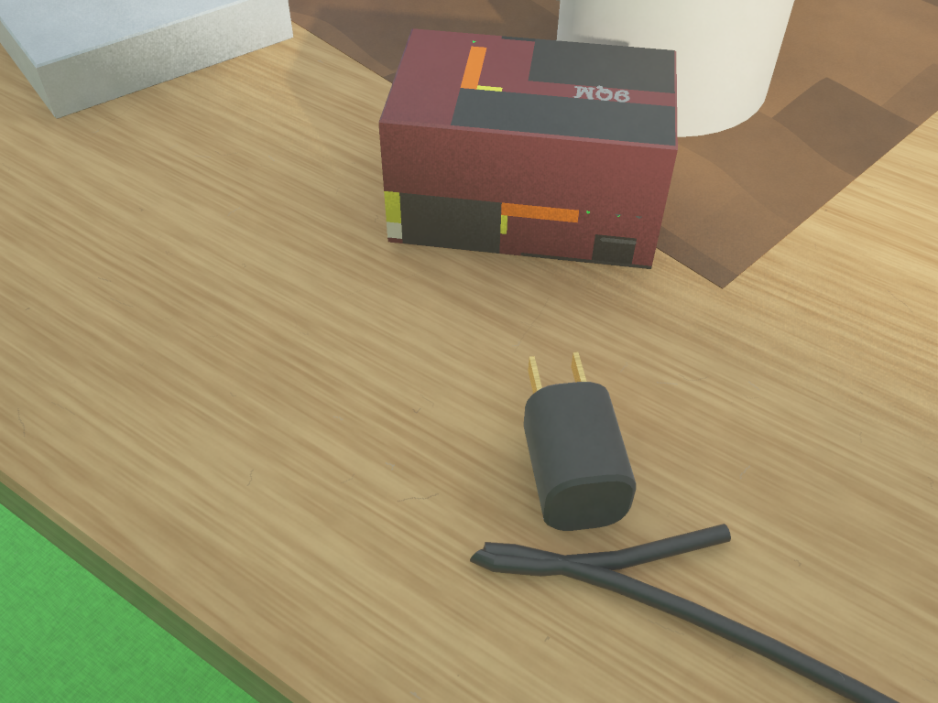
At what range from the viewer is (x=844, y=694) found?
8.19 inches

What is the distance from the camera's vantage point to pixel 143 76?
367 mm

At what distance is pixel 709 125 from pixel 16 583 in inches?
37.67

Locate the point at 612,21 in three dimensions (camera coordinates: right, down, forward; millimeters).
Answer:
(52, -119, 327)

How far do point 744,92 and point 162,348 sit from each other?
0.760 ft

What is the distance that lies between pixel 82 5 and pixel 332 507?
25.2 centimetres

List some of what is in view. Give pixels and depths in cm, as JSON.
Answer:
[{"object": "box", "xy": [529, 146], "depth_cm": 27.2}]

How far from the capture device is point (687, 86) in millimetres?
335

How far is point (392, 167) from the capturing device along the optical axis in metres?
0.28

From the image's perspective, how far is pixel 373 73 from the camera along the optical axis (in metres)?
0.38

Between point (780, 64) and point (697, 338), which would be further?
point (780, 64)

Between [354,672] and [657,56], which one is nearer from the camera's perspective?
[354,672]

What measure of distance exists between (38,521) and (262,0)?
9.13 inches

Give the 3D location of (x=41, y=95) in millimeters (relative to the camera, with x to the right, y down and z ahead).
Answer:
(-169, -102, 360)

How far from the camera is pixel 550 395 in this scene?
0.24 meters

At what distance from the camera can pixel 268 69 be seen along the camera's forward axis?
1.252 ft

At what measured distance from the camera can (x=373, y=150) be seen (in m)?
0.34

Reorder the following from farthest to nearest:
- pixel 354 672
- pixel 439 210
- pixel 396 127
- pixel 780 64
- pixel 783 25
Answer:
pixel 780 64, pixel 783 25, pixel 439 210, pixel 396 127, pixel 354 672
